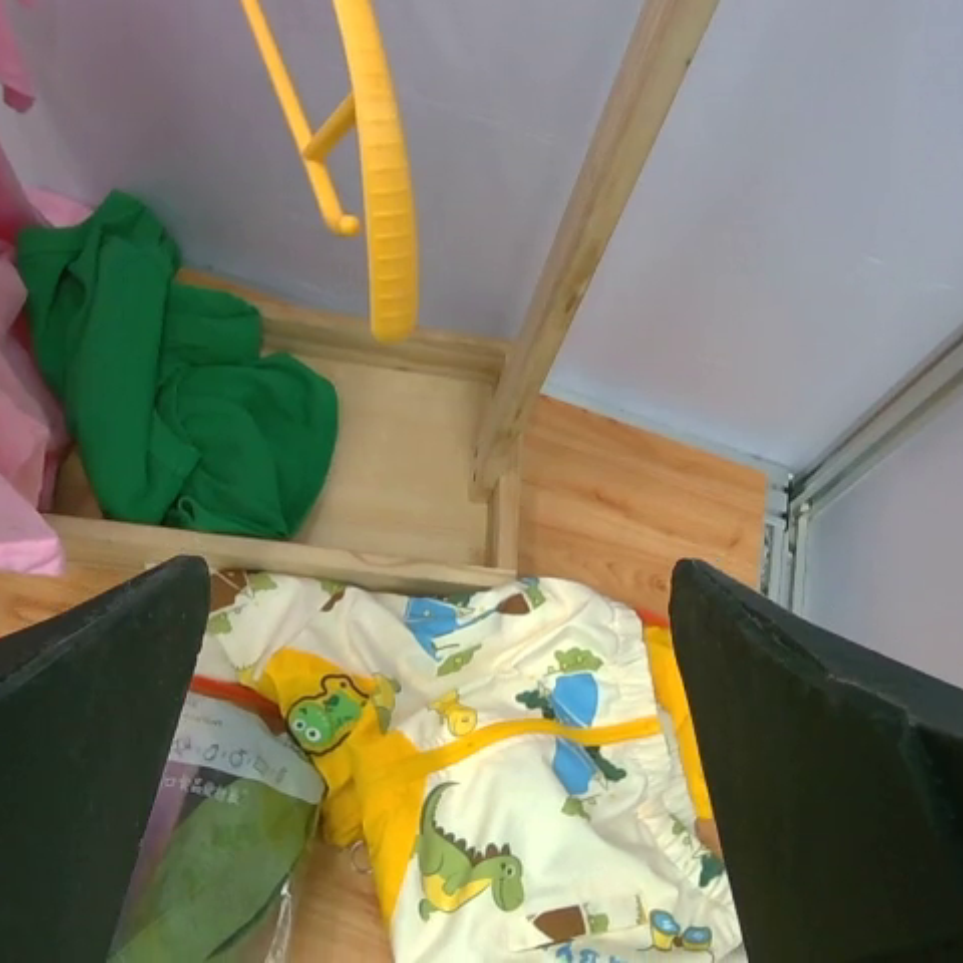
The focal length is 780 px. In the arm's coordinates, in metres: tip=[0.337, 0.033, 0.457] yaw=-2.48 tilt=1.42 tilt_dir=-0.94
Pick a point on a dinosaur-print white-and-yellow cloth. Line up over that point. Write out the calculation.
Dinosaur-print white-and-yellow cloth: pixel (486, 733)
Going straight down, the gripper lands at: (327, 846)
Gap right in the image ~ 0.094 m
Gap up in the image ~ 0.064 m
Image right, in the arm's axes = (cos(yaw), sin(yaw)) = (cos(-2.48), sin(-2.48)) = (-0.789, -0.614)
Image up, in the arm's axes = (-sin(yaw), cos(yaw)) = (0.614, -0.789)
Move = gap right * image right + gap up * image up = 0.094 * (-0.789, -0.614) + 0.064 * (0.614, -0.789) = (-0.035, -0.108) m
New position = tip + move = (0.337, 0.033) + (-0.035, -0.108) = (0.302, -0.075) m
Length of the move = sqrt((-0.035)**2 + (-0.108)**2) = 0.114 m
Lined up already (within 0.02 m)? 0.114 >= 0.02, so no
